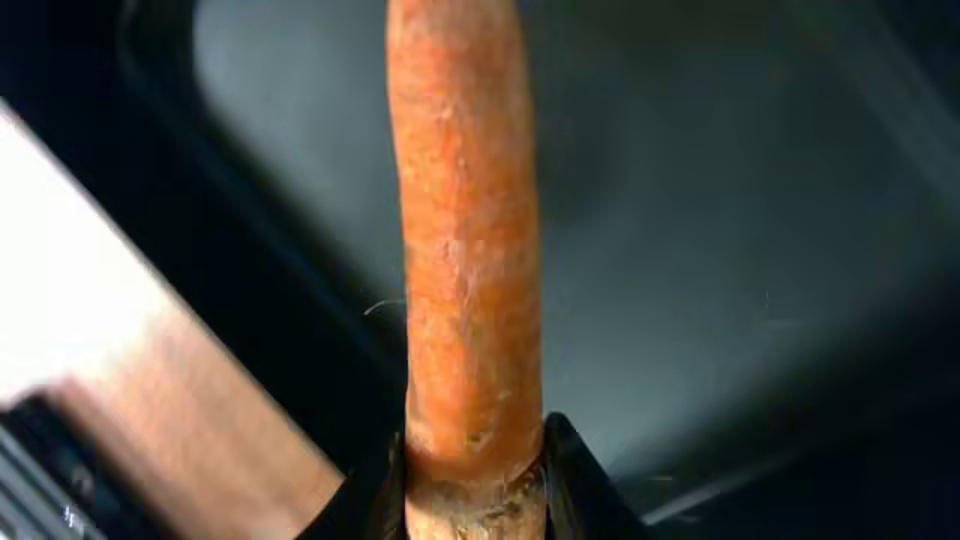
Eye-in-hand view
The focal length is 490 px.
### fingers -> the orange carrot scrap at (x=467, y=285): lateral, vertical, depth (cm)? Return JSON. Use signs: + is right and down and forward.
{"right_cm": -0.1, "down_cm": -3.7, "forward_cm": -0.4}

